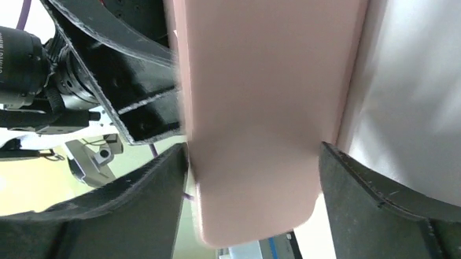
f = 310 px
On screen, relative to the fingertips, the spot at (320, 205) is lower.
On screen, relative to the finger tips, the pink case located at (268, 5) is higher.
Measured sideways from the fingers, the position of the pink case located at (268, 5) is 6mm to the right.
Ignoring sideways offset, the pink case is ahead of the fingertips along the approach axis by 21mm.
